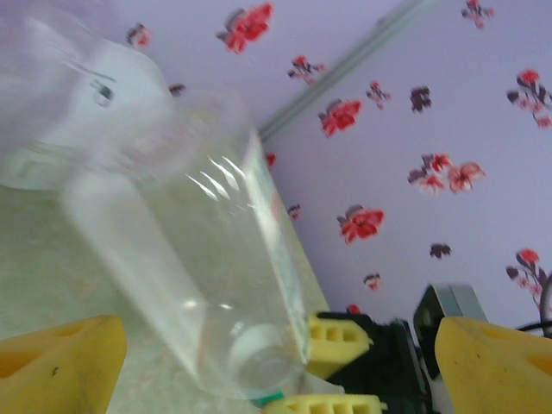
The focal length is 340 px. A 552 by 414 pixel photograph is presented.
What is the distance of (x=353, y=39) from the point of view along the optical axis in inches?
31.17

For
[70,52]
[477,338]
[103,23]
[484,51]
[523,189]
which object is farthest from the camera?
[484,51]

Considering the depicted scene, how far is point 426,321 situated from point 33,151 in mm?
394

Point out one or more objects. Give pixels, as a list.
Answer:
- bottle [197, 260]

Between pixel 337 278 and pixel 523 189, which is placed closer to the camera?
pixel 523 189

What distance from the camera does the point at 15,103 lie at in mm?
346

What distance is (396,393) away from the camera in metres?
0.207

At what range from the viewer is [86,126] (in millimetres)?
403

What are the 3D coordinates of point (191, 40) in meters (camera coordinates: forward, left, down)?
(0.626, 0.156, -0.310)

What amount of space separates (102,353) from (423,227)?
2.437 feet

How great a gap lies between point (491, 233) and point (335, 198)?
0.341 metres

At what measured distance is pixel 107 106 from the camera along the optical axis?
17.58 inches

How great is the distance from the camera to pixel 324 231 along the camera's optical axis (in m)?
0.866

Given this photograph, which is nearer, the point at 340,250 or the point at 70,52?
the point at 70,52

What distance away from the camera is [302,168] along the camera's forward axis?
0.913m

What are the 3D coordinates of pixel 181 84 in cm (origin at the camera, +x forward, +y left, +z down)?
(70.9, 19.8, -25.7)

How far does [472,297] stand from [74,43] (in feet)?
1.775

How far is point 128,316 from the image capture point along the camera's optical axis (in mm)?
417
